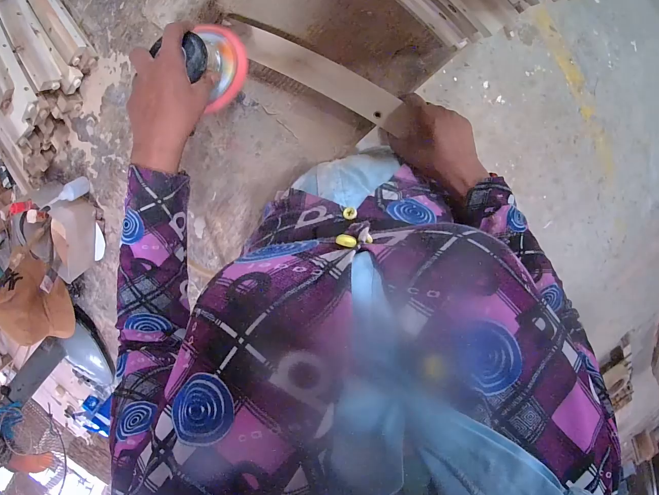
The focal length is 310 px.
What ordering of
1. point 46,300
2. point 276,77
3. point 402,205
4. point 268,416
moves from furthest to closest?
point 46,300 → point 276,77 → point 402,205 → point 268,416

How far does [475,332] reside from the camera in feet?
0.471

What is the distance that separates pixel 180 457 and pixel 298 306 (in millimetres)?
108

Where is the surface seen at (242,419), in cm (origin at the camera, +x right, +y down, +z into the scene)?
(-4.1, 8.7, 13.5)

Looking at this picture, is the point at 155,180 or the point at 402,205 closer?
the point at 155,180

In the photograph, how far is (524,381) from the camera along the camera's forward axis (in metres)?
0.129

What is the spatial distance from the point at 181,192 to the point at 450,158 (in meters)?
0.271

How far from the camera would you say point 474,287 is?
158 mm

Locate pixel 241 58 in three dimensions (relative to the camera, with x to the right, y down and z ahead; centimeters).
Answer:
(-9.8, -22.4, 31.0)

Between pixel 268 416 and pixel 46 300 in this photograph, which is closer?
pixel 268 416

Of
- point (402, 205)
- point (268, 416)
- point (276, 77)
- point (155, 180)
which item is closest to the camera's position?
point (268, 416)

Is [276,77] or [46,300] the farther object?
[46,300]

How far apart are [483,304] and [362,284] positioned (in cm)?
6.8

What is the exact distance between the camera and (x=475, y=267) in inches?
6.53

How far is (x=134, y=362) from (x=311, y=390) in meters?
0.202

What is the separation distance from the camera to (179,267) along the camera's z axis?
28.3cm

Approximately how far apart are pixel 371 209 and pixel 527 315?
0.173 m

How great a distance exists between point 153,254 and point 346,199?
18.7 cm

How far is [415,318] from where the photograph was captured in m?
0.152

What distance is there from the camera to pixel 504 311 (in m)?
0.150

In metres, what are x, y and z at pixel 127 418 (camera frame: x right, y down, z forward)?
(-0.158, 0.138, 0.183)

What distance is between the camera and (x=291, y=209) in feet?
1.051

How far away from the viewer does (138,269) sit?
0.809ft
